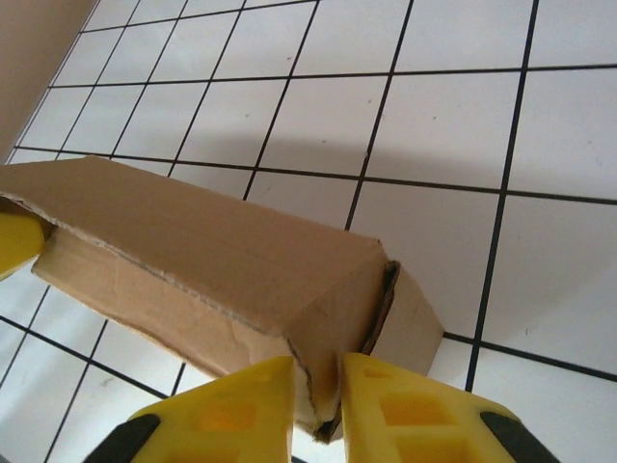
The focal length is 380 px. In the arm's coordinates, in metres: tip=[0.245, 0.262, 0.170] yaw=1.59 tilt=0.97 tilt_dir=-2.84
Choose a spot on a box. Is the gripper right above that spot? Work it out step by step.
Box: at (213, 260)
Where the gripper would land: (316, 376)
Gap right in the picture ~ -0.021 m
Gap up in the picture ~ 0.027 m
Picture right, in the arm's axes = (cos(yaw), sin(yaw)) = (cos(1.59), sin(1.59)) = (-0.019, 1.000)
Picture up, in the arm's axes = (-sin(yaw), cos(yaw)) = (-1.000, -0.019)
Move = gap right * picture right + gap up * picture up = -0.021 * (-0.019, 1.000) + 0.027 * (-1.000, -0.019) = (-0.027, -0.022) m
Goal = tip + move = (0.245, 0.262) + (-0.027, -0.022) = (0.218, 0.240) m
Distance to move = sqrt((-0.027)**2 + (-0.022)**2) = 0.035 m
Lined up (within 0.02 m)? 0.035 >= 0.02, so no
